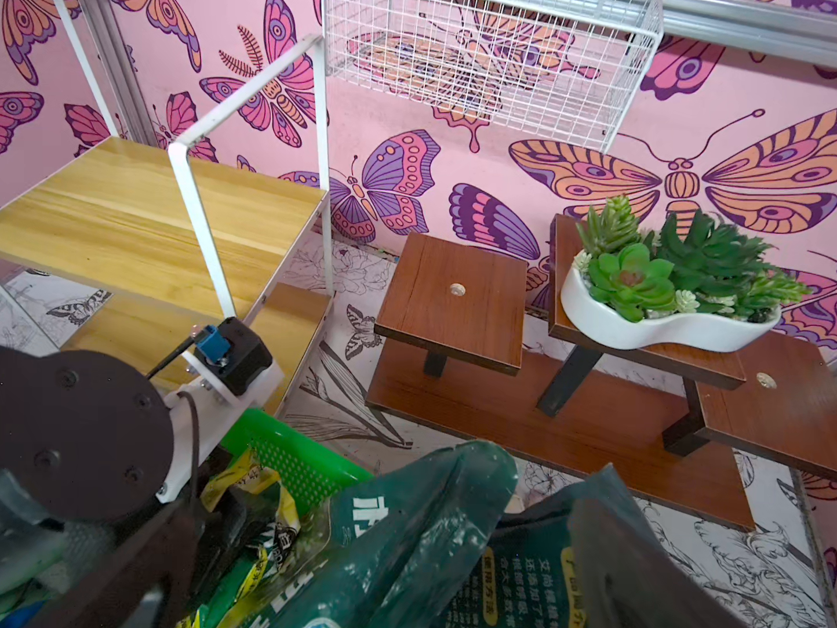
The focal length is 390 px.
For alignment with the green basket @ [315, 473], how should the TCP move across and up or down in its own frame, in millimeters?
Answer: left: 72; down: 232
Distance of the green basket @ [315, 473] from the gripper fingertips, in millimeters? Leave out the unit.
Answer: 326
